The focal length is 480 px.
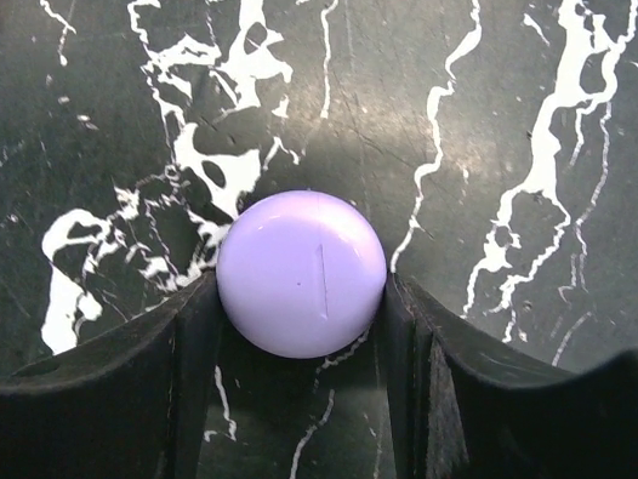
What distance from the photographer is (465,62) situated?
145 millimetres

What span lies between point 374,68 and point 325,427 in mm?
118

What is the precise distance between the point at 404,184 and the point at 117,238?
0.092 m

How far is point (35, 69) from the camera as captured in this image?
14.3 centimetres

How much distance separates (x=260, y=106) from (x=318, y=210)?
4.1 cm

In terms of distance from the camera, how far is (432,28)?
0.470 ft

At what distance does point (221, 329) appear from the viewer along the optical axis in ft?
0.490

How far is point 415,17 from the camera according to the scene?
0.143m

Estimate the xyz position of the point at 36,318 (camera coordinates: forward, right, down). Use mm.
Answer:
(155, -91, 25)

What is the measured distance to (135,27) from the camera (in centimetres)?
14.2

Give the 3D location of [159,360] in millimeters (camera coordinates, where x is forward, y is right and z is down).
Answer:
(90, -30, 23)

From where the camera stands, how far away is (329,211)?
130 mm

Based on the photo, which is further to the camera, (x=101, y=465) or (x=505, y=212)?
(x=505, y=212)

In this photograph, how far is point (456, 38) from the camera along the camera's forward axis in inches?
5.66

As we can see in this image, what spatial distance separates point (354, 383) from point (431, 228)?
5.7cm

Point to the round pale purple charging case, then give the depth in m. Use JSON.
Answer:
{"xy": [300, 263], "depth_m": 0.128}

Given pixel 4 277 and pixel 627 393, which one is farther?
pixel 4 277

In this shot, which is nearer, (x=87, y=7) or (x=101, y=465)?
(x=101, y=465)
